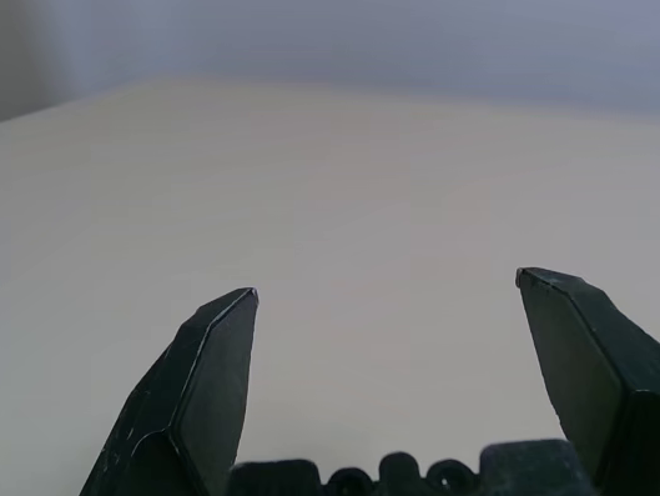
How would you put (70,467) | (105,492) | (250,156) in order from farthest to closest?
(250,156) > (70,467) > (105,492)

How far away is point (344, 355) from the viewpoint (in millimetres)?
289

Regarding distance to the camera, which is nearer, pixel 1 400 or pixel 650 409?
pixel 650 409

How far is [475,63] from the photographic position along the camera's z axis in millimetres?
725

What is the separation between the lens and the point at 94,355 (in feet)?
0.895

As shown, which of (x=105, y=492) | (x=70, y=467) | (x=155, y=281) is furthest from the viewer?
(x=155, y=281)

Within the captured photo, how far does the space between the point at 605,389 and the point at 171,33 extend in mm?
878

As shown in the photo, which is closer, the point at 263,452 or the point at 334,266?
the point at 263,452

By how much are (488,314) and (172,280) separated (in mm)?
215

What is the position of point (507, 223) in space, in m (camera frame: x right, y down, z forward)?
(0.157, -0.022, 0.437)

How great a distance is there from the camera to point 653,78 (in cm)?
67.4

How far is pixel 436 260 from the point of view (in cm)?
38.0

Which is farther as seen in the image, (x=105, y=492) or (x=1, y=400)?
(x=1, y=400)

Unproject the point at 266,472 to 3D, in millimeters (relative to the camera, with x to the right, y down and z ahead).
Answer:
(-8, 30, 65)

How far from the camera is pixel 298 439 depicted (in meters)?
0.240

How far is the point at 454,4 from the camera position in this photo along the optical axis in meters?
0.693

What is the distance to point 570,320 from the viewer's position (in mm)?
97

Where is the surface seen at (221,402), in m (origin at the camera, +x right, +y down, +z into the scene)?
(-0.022, 0.031, 0.097)

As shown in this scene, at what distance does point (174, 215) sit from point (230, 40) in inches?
19.72

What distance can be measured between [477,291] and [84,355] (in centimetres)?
25.7

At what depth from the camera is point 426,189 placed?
1.578ft

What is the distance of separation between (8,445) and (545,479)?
0.247m

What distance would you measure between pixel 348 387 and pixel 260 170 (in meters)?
0.279
